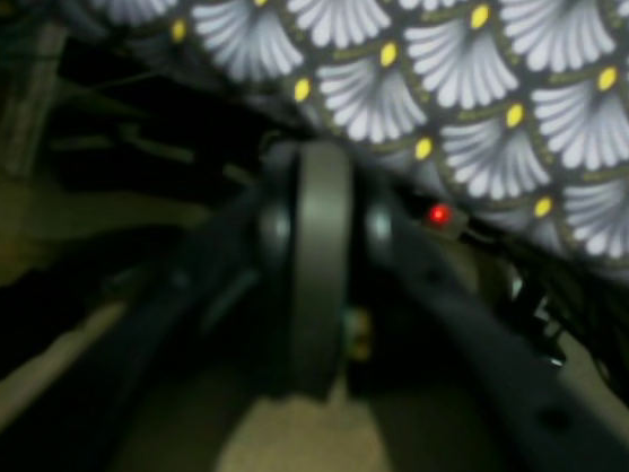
Prompt: In this photo, does the spot at (601,202) lie less than 10 in from the point the shot was taken from?
Response: yes

Prompt: how far away is the spot at (66,230) from the camera in this shot
Response: 40.1 in

Prompt: What distance is the spot at (422,189) from the camera at?
Response: 7.1 in

Prompt: Range to the spot at (542,121)?
Response: 6.7 in

Prompt: Need depth of the spot at (448,309) from the camera.
Response: 3.2 in

